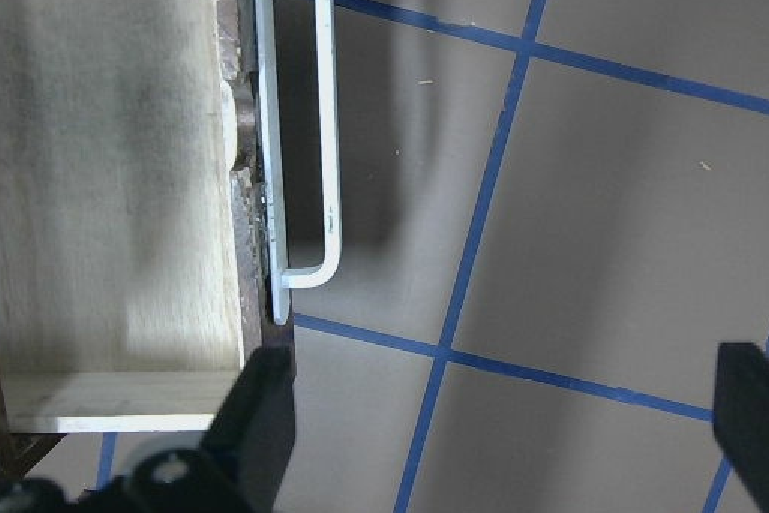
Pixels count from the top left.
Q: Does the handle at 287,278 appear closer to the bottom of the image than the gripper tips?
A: no
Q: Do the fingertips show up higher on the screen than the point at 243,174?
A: no
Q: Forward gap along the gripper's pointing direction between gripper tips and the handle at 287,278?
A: 18.6 cm
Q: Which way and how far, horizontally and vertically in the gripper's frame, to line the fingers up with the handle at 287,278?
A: left by 9.8 cm, then down by 4.4 cm
